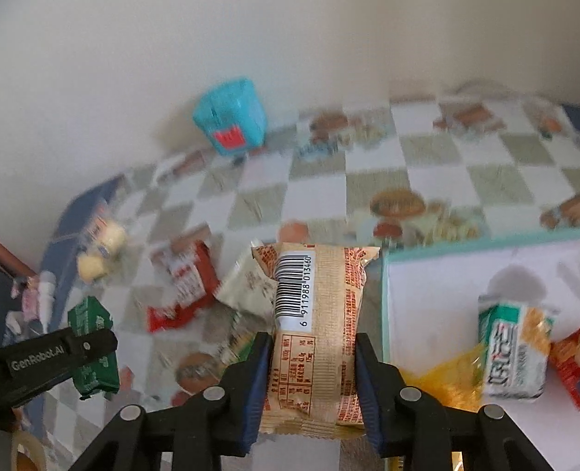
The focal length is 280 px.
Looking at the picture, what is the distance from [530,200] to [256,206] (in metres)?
0.296

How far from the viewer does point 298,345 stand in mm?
101

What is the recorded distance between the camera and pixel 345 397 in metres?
0.094

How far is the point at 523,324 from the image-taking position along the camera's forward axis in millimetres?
132

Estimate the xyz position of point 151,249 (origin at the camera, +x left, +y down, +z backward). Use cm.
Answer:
(18.3, 1.4, -34.4)

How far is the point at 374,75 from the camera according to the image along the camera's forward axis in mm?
345

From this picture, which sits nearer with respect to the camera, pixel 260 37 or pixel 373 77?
pixel 260 37

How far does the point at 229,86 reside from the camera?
0.347 m

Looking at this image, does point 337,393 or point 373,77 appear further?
point 373,77

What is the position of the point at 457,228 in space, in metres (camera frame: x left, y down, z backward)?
(-0.147, -0.009, -0.220)

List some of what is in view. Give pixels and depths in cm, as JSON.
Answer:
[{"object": "white tray", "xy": [395, 309], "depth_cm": 19.7}, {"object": "tan snack packet", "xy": [317, 333], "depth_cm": 10.4}]

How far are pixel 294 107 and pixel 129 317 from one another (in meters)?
0.367

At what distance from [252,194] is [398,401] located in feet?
0.962

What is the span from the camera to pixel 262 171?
353 millimetres

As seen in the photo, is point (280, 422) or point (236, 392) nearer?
point (236, 392)

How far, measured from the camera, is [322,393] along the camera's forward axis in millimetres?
94

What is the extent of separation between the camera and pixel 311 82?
0.368m
